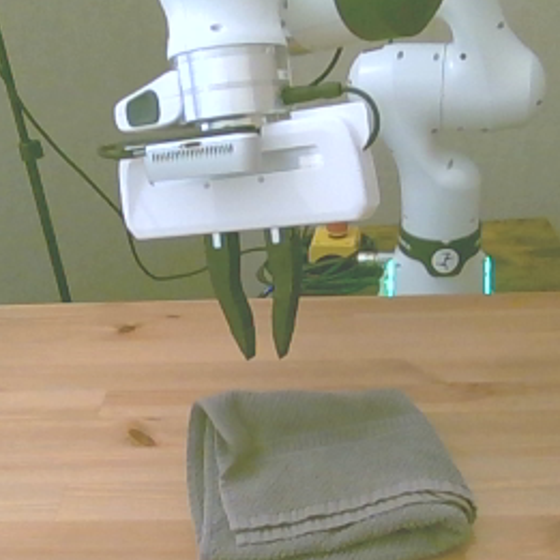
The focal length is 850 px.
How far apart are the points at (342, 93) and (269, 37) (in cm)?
6.3
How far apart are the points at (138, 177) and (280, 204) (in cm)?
11.7
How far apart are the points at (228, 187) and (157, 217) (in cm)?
6.5
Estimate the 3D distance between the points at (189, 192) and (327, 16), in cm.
16.2
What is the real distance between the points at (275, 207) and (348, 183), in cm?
5.8
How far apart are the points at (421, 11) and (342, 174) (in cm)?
13.5
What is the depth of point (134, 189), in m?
0.645
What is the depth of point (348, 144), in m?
0.579
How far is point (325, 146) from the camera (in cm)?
58.5
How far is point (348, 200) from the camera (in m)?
0.588
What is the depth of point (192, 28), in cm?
57.2
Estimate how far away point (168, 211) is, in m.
0.640
